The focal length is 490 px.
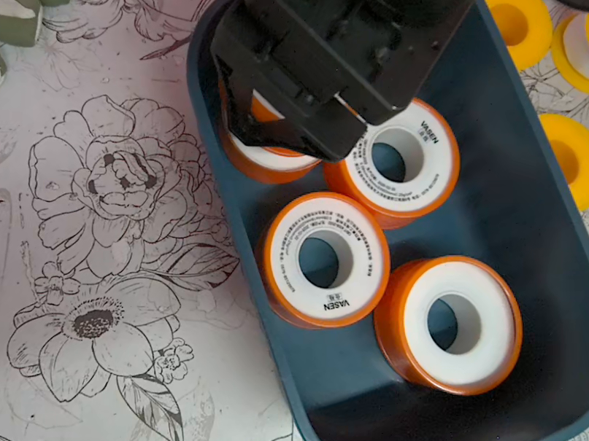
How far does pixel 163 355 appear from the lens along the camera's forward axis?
27.3 cm

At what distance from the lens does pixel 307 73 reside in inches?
7.01

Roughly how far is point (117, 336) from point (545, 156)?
0.794 feet

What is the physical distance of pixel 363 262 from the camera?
0.29 metres

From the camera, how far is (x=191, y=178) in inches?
11.78

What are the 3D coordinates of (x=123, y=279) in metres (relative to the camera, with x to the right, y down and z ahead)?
(-0.102, 0.033, 0.275)

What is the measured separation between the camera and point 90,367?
0.854ft

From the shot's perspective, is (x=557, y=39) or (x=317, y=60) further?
(x=557, y=39)

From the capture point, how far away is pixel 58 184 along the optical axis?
0.28 m

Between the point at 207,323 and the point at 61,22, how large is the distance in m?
0.20

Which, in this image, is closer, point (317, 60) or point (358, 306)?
point (317, 60)

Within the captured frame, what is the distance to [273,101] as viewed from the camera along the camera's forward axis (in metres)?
0.18

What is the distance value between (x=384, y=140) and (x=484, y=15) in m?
0.08

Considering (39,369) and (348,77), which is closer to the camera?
(348,77)

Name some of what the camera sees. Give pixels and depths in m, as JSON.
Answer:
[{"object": "storage box", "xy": [363, 421], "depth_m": 0.293}, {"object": "orange spool", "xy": [264, 166], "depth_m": 0.289}]

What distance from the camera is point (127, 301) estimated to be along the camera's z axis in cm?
27.4

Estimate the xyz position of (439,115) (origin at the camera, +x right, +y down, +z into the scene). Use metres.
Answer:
(0.079, -0.057, 0.314)

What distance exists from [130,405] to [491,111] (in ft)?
0.83
